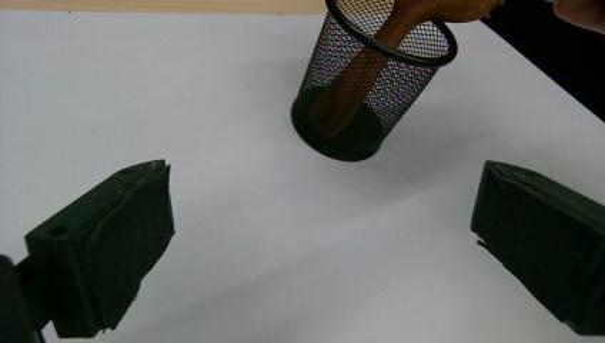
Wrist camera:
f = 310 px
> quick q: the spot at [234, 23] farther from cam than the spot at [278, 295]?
Yes.
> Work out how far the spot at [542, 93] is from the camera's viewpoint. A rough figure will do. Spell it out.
Forty-four centimetres.
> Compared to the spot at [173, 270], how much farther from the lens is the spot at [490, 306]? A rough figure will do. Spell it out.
Four centimetres.
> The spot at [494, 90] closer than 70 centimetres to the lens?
Yes.
